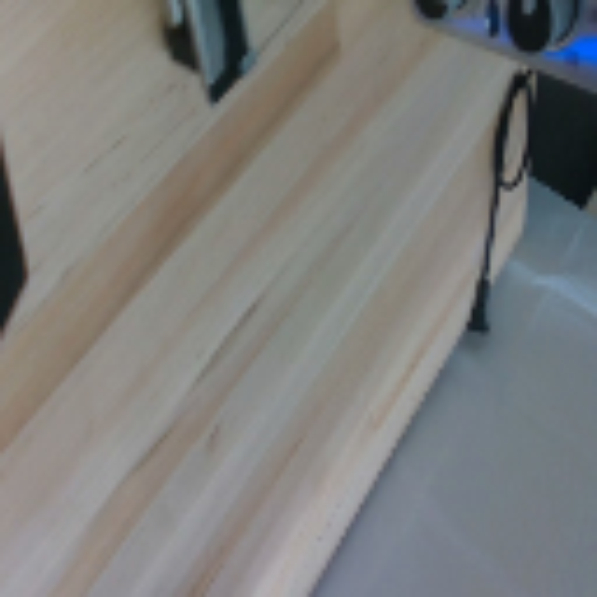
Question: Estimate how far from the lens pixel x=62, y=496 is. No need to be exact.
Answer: approx. 38 cm

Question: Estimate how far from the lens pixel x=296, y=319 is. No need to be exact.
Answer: approx. 52 cm

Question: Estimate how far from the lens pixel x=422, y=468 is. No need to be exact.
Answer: approx. 75 cm

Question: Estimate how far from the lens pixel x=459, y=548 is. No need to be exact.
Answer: approx. 70 cm

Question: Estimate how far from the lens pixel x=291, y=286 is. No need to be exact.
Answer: approx. 50 cm

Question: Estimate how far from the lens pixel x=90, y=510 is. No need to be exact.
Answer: approx. 40 cm

